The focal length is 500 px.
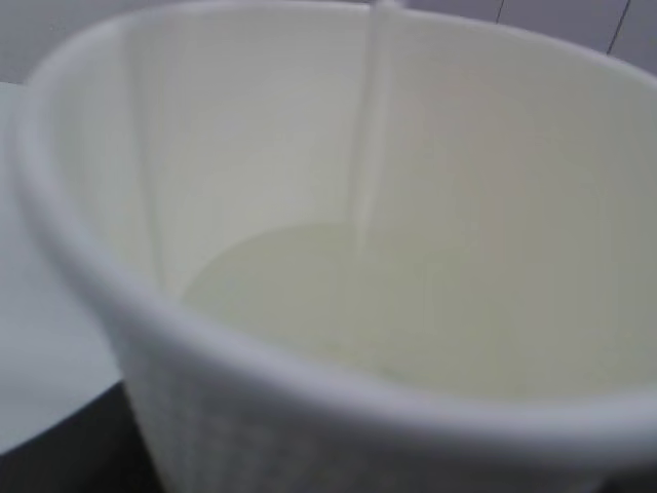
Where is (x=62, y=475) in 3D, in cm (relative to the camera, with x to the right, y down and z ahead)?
(-3.5, 3.2, 6.6)

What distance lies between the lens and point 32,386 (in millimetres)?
218

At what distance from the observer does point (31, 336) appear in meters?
0.239

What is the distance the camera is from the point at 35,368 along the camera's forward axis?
225 mm

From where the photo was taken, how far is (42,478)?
0.210ft

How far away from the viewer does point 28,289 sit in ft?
0.865

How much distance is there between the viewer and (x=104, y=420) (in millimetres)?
80

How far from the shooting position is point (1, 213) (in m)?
0.315

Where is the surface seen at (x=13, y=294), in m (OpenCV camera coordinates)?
(-0.160, 0.033, 0.259)

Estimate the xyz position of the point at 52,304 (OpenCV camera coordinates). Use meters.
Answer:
(-0.139, 0.038, 0.257)

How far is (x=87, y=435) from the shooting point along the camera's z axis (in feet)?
0.248

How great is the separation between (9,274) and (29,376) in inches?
2.93

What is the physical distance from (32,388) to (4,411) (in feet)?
0.042

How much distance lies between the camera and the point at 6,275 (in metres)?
0.269
